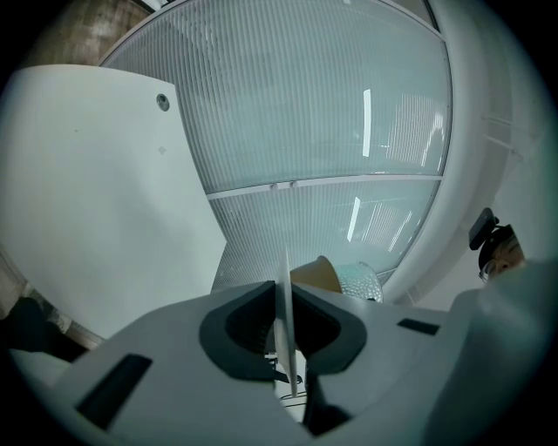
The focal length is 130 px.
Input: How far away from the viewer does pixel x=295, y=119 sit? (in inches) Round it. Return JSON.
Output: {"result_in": 19}
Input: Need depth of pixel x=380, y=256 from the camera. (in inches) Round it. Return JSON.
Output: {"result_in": 44}
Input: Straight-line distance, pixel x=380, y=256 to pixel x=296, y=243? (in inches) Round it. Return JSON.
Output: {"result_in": 37}
